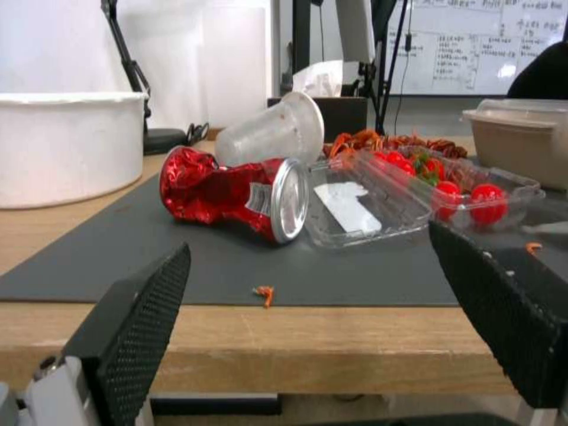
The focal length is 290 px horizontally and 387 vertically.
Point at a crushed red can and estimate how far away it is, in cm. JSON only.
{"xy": [263, 194], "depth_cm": 23.3}
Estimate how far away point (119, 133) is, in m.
0.359
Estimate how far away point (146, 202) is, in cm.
33.6
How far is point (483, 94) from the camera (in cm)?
237.2
